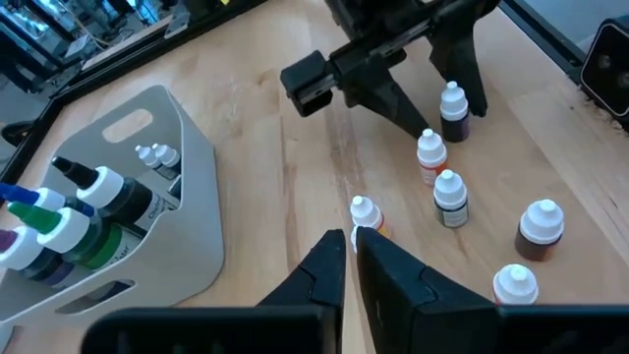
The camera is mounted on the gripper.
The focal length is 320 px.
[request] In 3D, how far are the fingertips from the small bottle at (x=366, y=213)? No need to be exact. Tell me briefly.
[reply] Right now, the small bottle at (x=366, y=213) is 8 cm from the gripper tips.
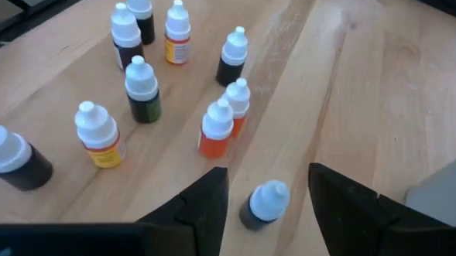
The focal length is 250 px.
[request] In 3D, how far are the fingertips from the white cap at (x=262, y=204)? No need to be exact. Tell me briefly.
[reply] Right now, the white cap at (x=262, y=204) is 2 cm from the gripper tips.
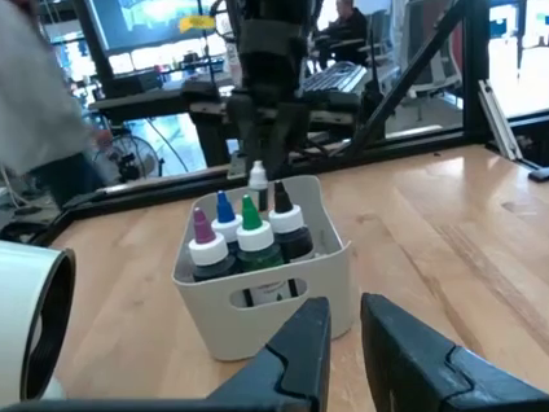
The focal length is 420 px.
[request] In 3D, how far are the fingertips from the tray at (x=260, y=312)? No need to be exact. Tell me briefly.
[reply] Right now, the tray at (x=260, y=312) is 22 cm from the gripper tips.
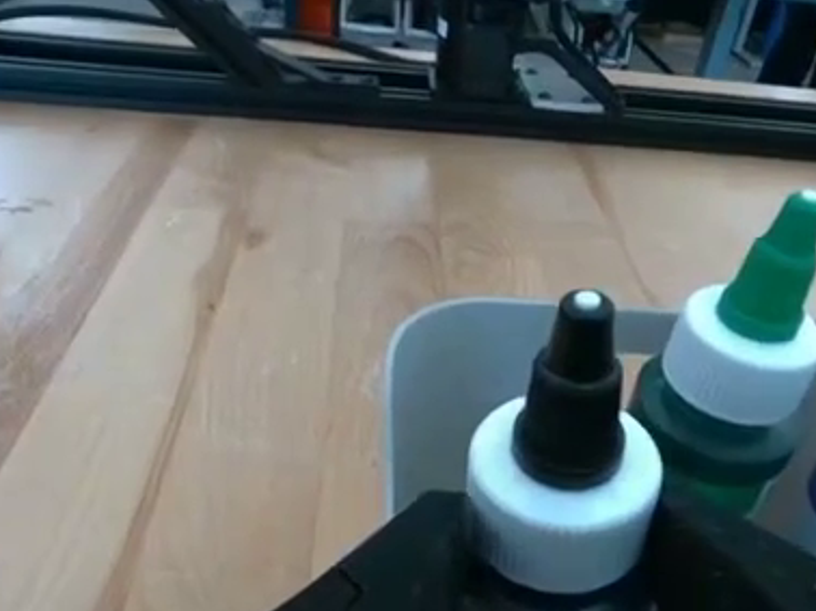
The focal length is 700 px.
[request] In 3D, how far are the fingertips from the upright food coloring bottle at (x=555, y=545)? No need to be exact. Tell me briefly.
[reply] Right now, the upright food coloring bottle at (x=555, y=545) is 2 cm from the gripper tips.
